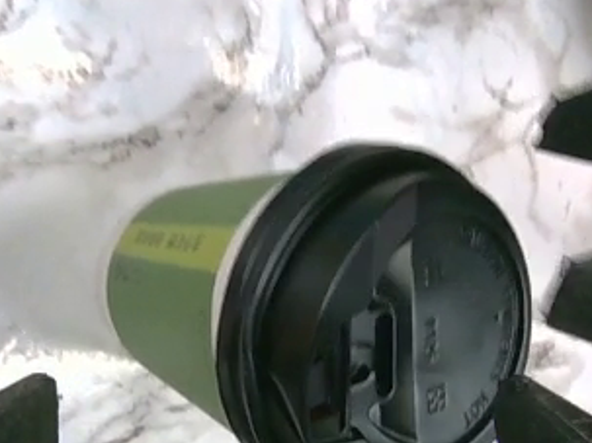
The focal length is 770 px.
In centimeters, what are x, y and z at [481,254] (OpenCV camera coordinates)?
(4.5, 0.8, 18.3)

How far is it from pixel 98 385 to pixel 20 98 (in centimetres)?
9.5

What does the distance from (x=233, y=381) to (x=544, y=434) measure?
64 millimetres

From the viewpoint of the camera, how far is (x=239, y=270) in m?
0.16

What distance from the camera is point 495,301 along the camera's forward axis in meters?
0.19

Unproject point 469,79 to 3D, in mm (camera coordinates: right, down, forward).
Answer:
(78, -63, 349)

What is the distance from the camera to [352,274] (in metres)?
0.15

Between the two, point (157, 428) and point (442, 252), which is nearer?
point (442, 252)

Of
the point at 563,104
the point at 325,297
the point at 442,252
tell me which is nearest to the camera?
the point at 325,297

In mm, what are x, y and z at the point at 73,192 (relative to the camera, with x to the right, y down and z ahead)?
(-70, -9, 245)

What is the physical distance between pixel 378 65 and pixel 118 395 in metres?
0.17

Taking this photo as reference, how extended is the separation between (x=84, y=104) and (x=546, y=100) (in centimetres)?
23.5

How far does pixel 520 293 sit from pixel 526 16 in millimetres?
215

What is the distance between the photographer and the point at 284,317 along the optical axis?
152 mm

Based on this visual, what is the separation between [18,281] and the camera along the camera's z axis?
0.24 m

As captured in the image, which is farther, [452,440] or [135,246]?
[135,246]

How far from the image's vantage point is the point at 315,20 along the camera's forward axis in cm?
29.7

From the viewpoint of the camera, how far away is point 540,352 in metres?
0.40

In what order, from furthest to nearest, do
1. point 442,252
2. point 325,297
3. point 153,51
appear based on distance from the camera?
1. point 153,51
2. point 442,252
3. point 325,297

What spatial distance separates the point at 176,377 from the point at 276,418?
4.9 centimetres

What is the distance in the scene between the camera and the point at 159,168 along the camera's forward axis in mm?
262

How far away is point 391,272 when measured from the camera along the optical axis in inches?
6.44

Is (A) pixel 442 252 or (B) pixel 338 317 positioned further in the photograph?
(A) pixel 442 252
